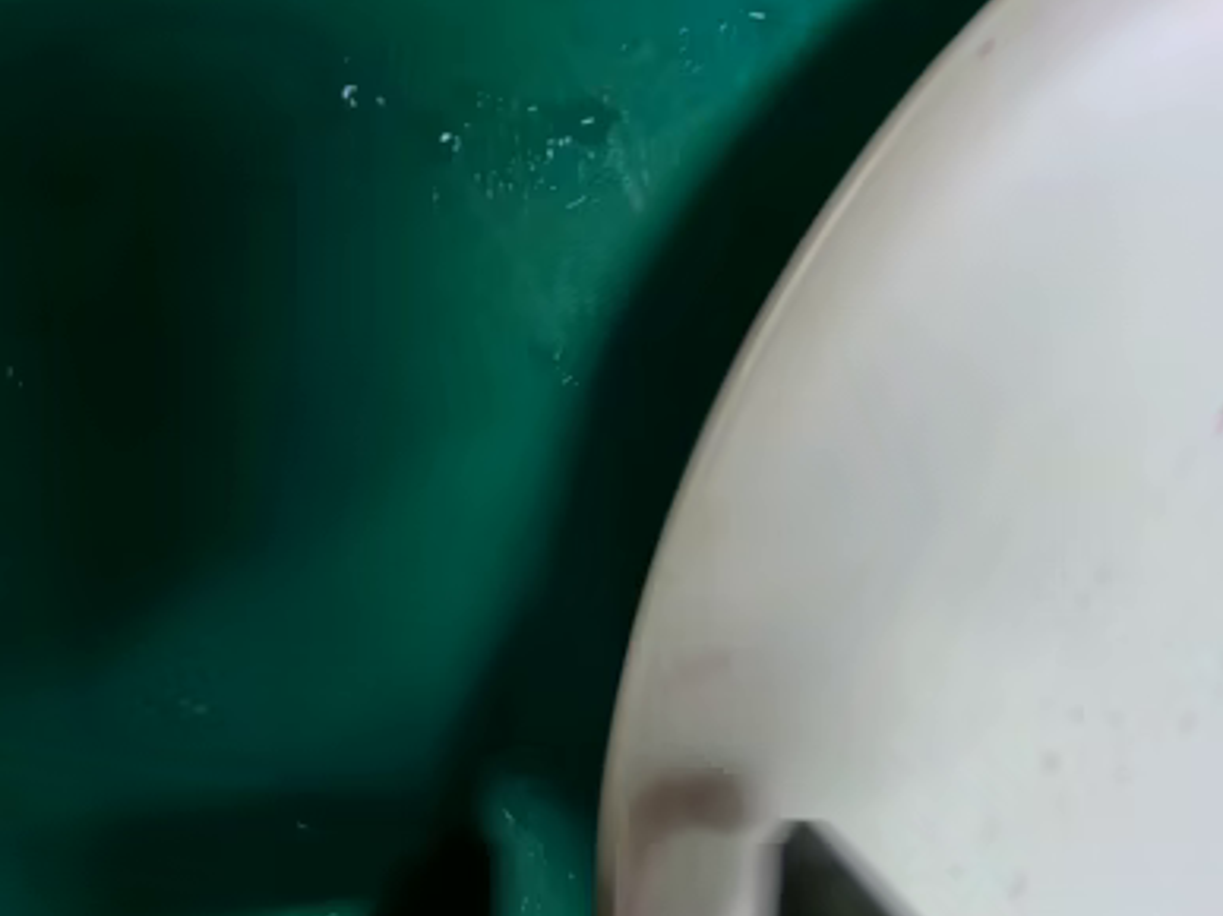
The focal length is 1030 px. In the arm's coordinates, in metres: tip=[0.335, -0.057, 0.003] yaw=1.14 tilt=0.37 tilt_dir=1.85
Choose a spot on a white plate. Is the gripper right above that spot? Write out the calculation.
White plate: at (1186, 371)
Where the gripper would land: (608, 836)
Gap right in the image ≈ 0.063 m
Gap up in the image ≈ 0.044 m
Image right, in the arm's axes = (cos(yaw), sin(yaw)) = (cos(1.14), sin(1.14)) = (0.418, 0.909)
Image up, in the arm's axes = (-sin(yaw), cos(yaw)) = (-0.909, 0.418)
Move = gap right · image right + gap up · image up = 0.063 · (0.418, 0.909) + 0.044 · (-0.909, 0.418) = (-0.014, 0.076) m
Target = tip + move = (0.335, -0.057) + (-0.014, 0.076) = (0.321, 0.019) m
Length of the move = √((-0.014)² + 0.076²) = 0.077 m
Lined up (within 0.02 m)? 0.077 ≥ 0.02, so no
